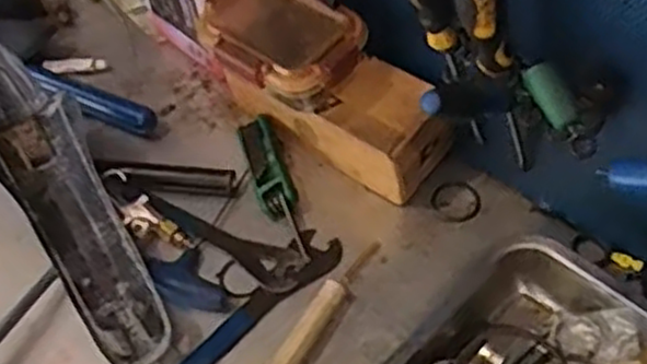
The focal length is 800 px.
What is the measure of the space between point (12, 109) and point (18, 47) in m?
0.127

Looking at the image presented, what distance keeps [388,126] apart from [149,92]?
0.304 meters

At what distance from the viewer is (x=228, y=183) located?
2.466 feet

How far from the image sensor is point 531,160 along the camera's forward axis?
27.52 inches

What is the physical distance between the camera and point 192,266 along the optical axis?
0.707 m

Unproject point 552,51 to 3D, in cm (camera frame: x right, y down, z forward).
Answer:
(16.8, -9.6, 58.5)

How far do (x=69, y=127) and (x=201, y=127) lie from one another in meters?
0.126

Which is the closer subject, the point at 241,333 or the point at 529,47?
the point at 529,47

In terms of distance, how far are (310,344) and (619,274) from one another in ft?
0.876

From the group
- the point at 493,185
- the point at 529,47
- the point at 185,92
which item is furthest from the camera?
the point at 185,92

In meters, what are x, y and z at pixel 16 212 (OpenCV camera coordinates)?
(-0.289, 0.029, 0.765)

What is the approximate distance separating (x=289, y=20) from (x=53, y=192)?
0.877 ft

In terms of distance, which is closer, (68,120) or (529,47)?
(529,47)

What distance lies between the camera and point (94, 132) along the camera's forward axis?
0.794m

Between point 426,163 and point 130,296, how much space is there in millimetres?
278

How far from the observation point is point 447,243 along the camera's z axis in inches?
28.10

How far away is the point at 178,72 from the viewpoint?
85.9cm

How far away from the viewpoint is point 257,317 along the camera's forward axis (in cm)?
67.8

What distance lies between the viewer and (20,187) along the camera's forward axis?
2.417 feet

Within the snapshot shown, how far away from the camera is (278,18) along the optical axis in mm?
697

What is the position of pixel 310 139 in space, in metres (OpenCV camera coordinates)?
(-0.012, -0.040, 0.757)

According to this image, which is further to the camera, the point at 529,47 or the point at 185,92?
the point at 185,92

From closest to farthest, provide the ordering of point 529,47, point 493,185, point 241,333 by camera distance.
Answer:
point 529,47 → point 241,333 → point 493,185
